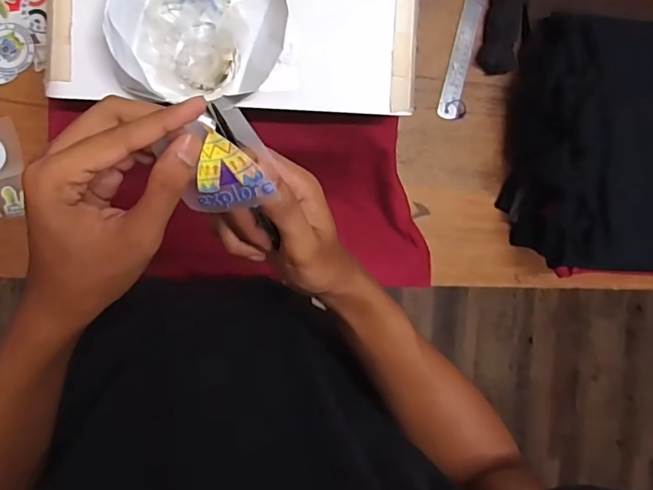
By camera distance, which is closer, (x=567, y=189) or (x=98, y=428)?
(x=98, y=428)

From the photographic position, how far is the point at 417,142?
0.75 metres

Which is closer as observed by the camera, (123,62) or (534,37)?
(123,62)

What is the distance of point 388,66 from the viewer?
55.3 cm

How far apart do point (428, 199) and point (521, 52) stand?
24.9 cm

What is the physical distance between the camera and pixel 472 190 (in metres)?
0.78

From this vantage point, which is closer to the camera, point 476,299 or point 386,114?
point 386,114

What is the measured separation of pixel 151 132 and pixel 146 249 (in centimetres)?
6.4

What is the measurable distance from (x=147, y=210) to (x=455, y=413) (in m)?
0.30

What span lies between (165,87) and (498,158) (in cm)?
50.9

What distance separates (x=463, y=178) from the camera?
2.544 ft

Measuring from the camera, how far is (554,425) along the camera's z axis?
1849 millimetres

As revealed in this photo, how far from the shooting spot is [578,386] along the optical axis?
1872 millimetres

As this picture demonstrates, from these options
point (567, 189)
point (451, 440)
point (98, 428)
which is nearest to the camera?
point (98, 428)

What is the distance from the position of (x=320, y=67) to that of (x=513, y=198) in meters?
0.38

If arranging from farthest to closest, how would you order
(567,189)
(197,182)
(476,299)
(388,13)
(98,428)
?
(476,299), (567,189), (388,13), (98,428), (197,182)

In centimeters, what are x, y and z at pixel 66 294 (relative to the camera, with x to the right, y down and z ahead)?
(-14.3, 2.7, 26.5)

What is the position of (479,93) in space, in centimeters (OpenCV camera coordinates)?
(22.2, -22.8, 75.2)

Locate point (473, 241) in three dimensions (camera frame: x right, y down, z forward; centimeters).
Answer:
(21.4, -1.1, 79.6)

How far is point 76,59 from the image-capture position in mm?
475

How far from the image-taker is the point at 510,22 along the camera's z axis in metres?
0.73

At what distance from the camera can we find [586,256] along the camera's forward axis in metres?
0.71

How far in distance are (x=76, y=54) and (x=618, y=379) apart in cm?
196.3
